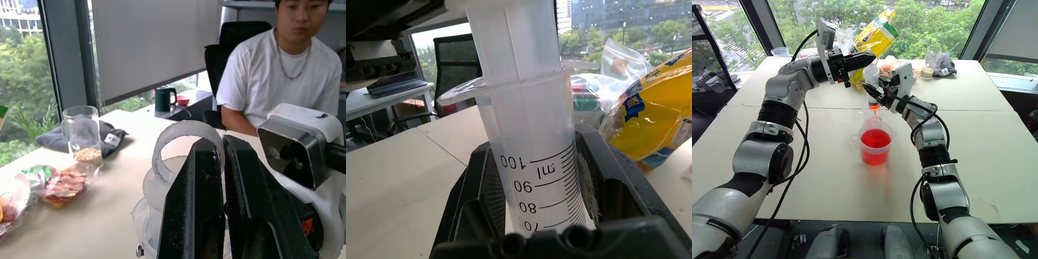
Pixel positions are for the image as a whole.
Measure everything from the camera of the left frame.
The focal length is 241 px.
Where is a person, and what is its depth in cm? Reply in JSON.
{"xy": [285, 71], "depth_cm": 91.3}
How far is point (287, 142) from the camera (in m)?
0.133
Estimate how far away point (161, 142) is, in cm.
10.4
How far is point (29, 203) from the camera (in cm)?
33.9
